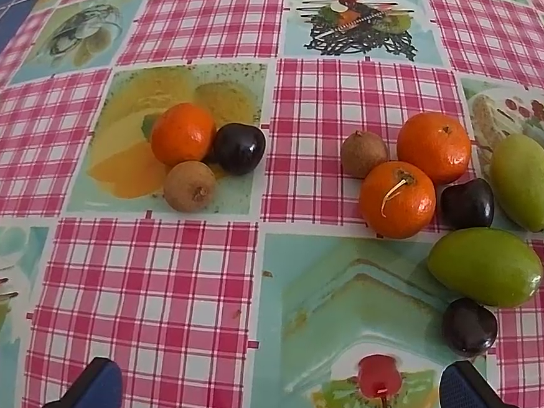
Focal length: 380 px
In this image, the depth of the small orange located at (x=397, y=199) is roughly 16.2 centimetres.
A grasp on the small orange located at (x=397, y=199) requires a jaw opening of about 3.5 centimetres.
